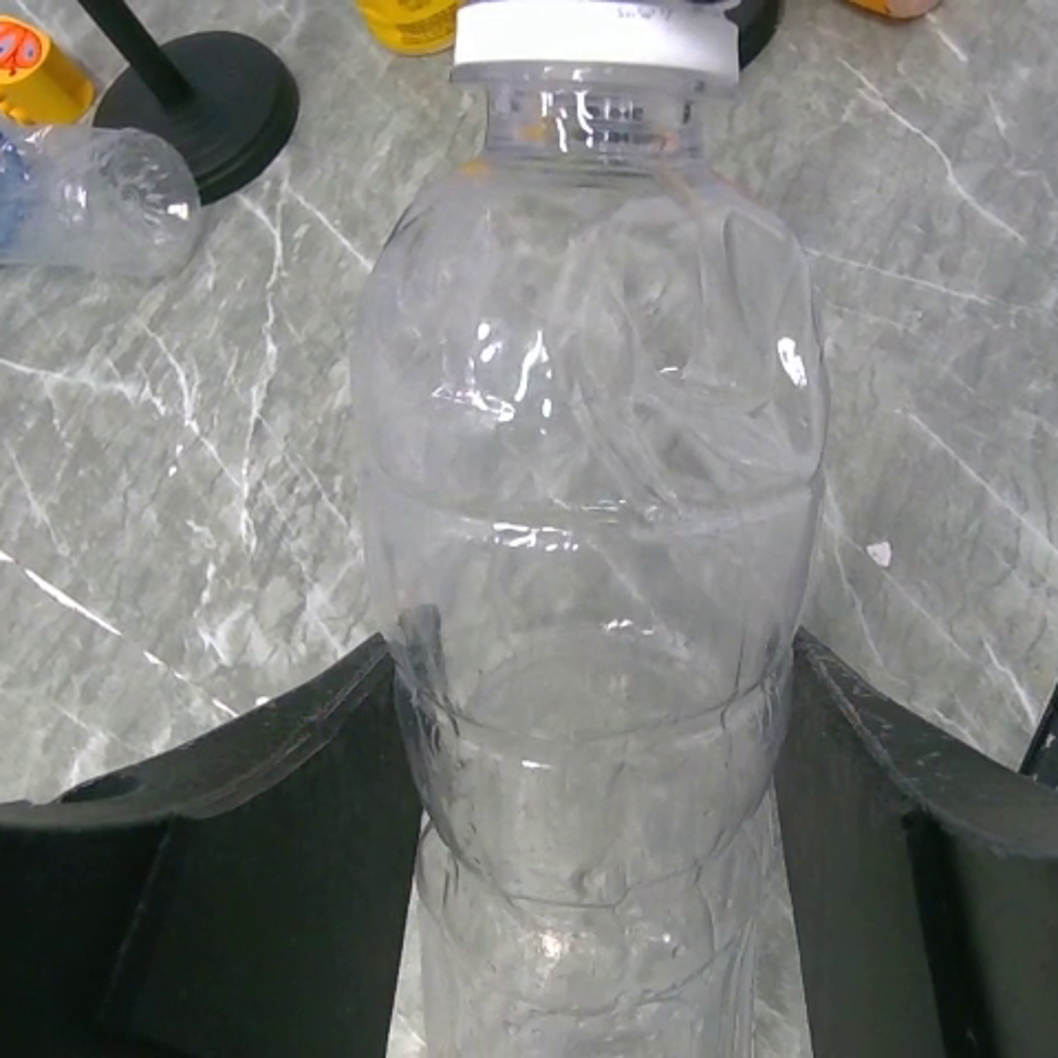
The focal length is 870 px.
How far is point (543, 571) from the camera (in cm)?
10.0
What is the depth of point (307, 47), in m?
0.465
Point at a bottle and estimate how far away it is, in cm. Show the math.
Pixel: (100, 199)
Edge pixels: (66, 264), (76, 126)
Span in the image = √((76 - 66)² + (264 - 126)²) = 138 px
True span ≈ 6.3 cm
Distance = focal length × true span / span in the image = 870 × 6.3 / 138 = 39.7 cm
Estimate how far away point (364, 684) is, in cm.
10.9
